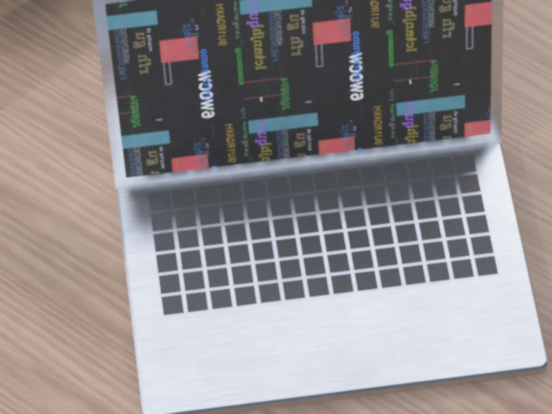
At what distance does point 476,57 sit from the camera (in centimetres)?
189.7

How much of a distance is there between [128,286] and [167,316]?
4.1 cm

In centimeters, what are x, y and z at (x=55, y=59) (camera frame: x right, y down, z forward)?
(-18.3, -12.2, 201.7)

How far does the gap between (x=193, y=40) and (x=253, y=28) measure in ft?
0.152

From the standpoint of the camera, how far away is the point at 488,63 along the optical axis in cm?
190.2

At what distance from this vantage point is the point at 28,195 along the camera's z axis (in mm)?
1949

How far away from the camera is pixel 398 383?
6.057 ft

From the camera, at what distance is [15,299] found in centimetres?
190.0

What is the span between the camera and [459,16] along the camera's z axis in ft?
6.128

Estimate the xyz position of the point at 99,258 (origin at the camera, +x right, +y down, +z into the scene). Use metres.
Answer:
(-0.139, 0.041, 1.919)

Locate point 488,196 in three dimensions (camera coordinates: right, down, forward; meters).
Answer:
(0.169, -0.009, 1.931)

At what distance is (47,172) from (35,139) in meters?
0.034

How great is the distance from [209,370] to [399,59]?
28.3 centimetres

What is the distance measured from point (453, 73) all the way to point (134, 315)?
0.313 metres

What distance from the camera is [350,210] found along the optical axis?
75.76 inches

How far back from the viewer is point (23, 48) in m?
2.023

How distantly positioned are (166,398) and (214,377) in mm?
40

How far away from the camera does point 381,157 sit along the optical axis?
1.950 metres
